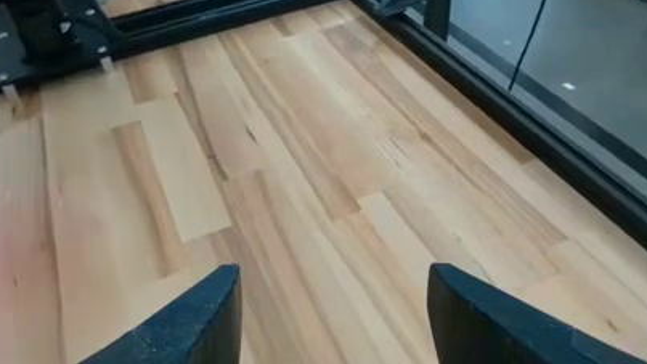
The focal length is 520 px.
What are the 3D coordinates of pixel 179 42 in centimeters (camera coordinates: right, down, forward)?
(-17.2, -16.6, 61.0)

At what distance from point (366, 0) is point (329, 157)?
0.271 m

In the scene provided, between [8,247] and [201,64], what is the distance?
28.0 cm

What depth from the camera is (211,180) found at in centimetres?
43.7

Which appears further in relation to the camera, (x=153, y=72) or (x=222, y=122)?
(x=153, y=72)

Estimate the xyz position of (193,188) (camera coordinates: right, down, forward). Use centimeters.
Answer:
(-11.0, 0.6, 43.2)

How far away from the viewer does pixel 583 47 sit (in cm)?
215.2

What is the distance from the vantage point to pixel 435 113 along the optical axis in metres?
0.492

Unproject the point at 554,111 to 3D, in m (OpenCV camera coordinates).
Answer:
(0.802, -0.245, 1.863)

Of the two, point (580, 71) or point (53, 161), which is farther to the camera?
point (580, 71)

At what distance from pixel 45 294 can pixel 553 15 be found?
2.470 m

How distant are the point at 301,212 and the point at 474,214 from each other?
132mm

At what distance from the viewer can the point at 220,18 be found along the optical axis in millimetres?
621

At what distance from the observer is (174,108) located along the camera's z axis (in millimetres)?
517

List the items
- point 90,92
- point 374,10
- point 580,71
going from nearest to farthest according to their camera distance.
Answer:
point 90,92 → point 374,10 → point 580,71

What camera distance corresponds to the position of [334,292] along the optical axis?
1.158 ft

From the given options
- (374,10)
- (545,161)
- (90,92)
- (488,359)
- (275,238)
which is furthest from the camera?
(374,10)

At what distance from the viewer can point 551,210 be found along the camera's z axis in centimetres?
39.9

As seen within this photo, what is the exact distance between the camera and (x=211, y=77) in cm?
55.3

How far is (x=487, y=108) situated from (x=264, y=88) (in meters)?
0.218

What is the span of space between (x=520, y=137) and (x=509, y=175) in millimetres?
46

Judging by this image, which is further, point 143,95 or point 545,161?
point 143,95

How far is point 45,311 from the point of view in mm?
348
